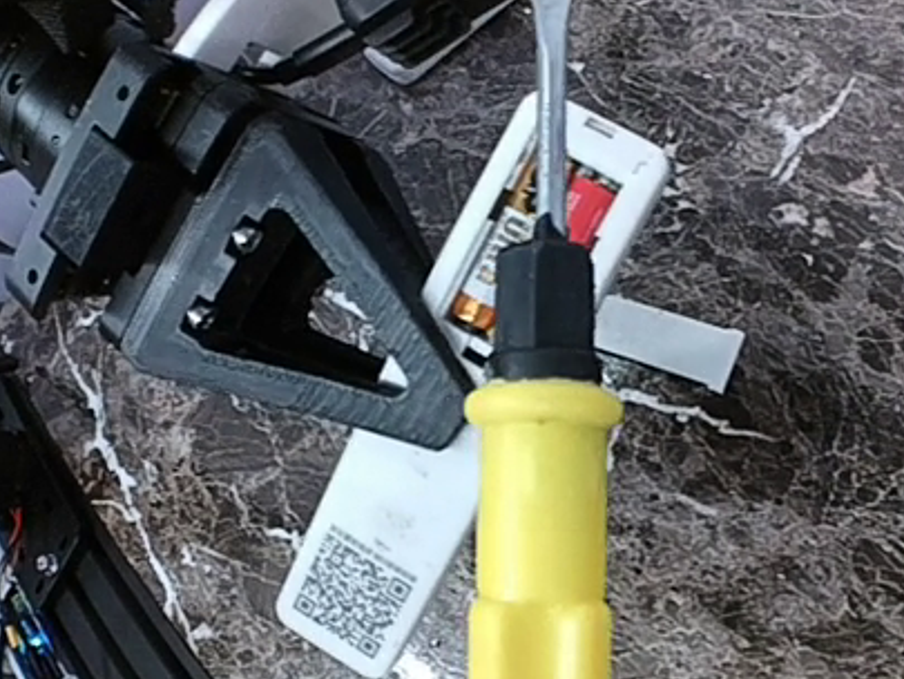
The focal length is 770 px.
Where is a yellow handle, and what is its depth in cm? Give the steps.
Position in the image: (541, 624)
Endpoints: (472, 670), (610, 670)
Span in pixels = 610 - 472 = 138 px
Physical span ≈ 1.6 cm
Distance = focal length · physical span / span in pixels = 770 · 1.6 / 138 = 8.9 cm
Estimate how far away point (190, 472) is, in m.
0.382
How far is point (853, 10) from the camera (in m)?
0.320
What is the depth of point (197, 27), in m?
0.148
